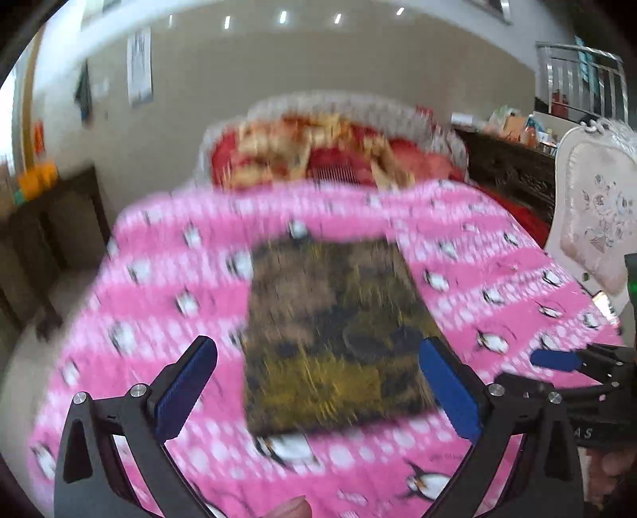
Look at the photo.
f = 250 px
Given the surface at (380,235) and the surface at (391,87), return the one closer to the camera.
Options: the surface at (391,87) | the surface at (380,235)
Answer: the surface at (380,235)
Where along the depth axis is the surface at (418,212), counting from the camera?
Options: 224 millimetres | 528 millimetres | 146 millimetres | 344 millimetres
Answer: 528 millimetres
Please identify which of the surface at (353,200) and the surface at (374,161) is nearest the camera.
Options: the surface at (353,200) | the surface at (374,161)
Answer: the surface at (353,200)
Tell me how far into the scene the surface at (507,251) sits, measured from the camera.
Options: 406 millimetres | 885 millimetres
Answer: 406 millimetres
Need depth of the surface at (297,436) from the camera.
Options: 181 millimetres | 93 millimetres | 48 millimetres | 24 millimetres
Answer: 181 millimetres
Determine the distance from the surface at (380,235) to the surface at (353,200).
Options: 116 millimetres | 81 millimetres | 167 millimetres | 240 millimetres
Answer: 167 millimetres
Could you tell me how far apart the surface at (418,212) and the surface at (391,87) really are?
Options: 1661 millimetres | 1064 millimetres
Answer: 1064 millimetres
